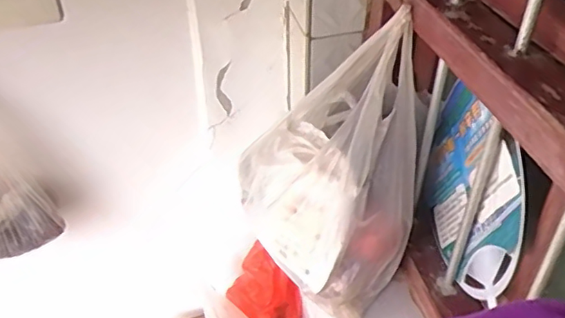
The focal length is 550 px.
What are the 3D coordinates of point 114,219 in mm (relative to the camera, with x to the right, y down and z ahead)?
(-332, 120, 1086)

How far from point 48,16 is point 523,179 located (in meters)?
0.48

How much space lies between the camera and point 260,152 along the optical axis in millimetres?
739

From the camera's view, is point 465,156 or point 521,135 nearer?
point 521,135

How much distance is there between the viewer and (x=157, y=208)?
1092 millimetres

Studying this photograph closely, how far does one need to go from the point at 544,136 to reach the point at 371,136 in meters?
0.23

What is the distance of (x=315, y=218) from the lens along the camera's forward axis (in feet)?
2.23

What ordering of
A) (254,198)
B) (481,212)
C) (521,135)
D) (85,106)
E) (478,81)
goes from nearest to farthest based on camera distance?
(521,135), (478,81), (481,212), (254,198), (85,106)

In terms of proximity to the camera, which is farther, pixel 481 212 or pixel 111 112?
pixel 111 112

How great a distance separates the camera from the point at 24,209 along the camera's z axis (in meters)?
0.91

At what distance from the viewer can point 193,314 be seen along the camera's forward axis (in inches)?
48.53

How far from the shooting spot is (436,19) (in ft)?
1.94

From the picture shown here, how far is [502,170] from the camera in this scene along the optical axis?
1.912ft

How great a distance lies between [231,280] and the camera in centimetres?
120.8

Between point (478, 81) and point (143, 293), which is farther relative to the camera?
point (143, 293)

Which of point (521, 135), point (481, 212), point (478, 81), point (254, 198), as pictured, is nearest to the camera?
point (521, 135)

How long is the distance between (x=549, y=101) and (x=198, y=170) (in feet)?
2.29

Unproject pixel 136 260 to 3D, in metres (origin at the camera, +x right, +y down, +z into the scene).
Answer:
(-0.306, 0.212, 1.152)

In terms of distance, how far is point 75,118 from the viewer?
0.86 meters

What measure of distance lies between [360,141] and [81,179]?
22.54 inches

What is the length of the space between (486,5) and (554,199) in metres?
0.22

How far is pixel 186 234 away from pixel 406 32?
0.68 m

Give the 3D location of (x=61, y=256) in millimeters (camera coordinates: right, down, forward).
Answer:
(-443, 195, 1104)
